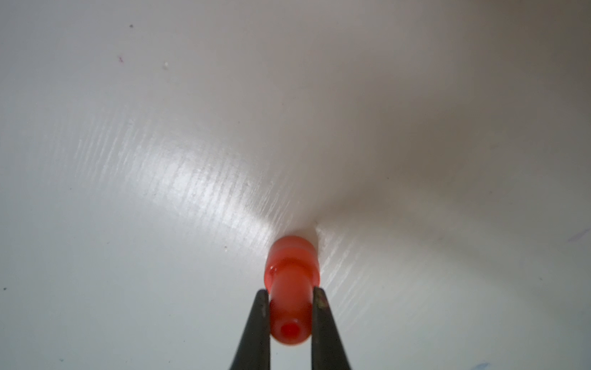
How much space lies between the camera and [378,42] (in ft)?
0.299

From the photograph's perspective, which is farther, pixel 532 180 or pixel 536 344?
pixel 536 344

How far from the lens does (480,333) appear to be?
14.7cm

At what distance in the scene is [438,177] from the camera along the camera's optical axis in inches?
4.42

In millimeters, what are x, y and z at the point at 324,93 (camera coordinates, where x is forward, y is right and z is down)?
(97, 12, -35)

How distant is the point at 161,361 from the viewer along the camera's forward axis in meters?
0.145

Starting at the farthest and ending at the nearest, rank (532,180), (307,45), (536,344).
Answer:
(536,344), (532,180), (307,45)

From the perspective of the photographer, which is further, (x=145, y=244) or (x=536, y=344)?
(x=536, y=344)

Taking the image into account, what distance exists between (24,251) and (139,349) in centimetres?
7.6

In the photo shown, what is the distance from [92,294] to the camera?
12.6 cm

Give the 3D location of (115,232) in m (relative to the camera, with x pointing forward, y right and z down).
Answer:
(0.114, -0.086, 0.021)

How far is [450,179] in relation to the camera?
113 mm

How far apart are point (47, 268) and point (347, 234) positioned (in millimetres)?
150

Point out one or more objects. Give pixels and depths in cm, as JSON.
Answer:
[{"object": "red stamp", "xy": [290, 285], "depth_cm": 9.3}]

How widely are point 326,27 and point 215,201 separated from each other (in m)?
0.082

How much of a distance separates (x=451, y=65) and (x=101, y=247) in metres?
0.174

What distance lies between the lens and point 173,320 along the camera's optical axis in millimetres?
135

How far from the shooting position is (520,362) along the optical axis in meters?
0.156
